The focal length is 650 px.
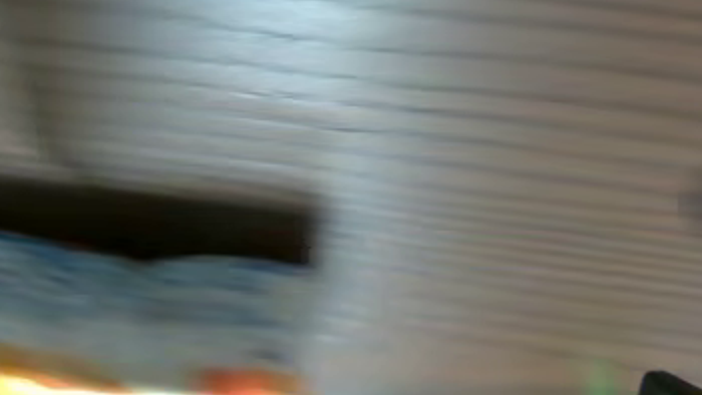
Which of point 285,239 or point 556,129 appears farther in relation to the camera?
point 285,239

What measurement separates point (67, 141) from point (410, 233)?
0.186 feet

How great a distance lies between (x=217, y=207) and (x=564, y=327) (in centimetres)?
7.8

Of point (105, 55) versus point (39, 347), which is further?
point (39, 347)

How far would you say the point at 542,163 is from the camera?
3.64 inches

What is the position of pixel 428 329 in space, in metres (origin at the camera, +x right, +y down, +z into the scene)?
(0.017, 0.029, 0.146)

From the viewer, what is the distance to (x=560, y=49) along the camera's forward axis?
0.245ft

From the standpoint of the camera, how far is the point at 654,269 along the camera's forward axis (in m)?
0.116

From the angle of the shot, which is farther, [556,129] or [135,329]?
[135,329]

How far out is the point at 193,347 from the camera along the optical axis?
112mm

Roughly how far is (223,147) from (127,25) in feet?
0.079

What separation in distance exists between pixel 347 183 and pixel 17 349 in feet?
0.218

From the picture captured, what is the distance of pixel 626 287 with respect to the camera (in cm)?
12.3

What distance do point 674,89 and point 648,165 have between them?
0.59 inches

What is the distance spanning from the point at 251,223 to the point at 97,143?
0.030 m

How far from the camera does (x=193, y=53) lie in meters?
0.078

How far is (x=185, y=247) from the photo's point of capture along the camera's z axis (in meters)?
0.120

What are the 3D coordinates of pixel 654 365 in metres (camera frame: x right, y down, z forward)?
(0.069, 0.038, 0.155)

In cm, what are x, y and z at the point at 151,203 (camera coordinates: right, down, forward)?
(-3.4, 0.1, 10.7)

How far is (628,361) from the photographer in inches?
6.04

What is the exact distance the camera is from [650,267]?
11.5 cm
